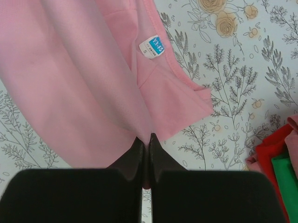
The neck label @ (152,46): how wide? Tell me briefly.
The neck label @ (152,46) has a width of 0.028 meters.
what is distance of the neck label @ (152,46) to the camera
Answer in a sentence.
The distance between the camera and the neck label @ (152,46) comes out to 0.226 meters.
